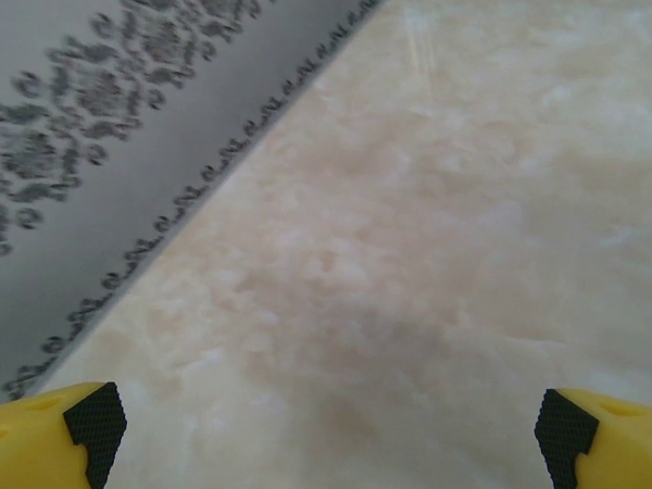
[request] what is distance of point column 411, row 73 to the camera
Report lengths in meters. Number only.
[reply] 0.308
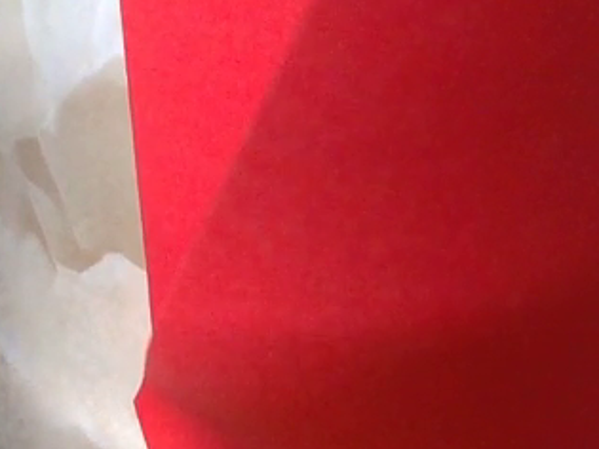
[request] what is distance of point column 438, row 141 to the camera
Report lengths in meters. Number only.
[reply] 0.064
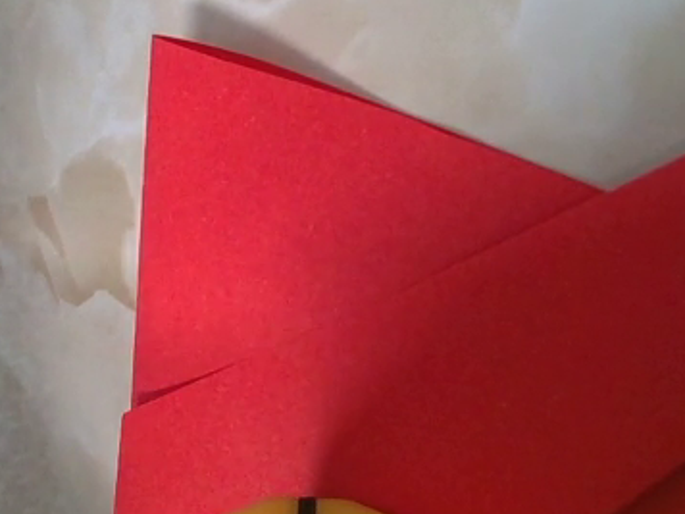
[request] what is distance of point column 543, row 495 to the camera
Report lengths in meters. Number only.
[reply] 0.070
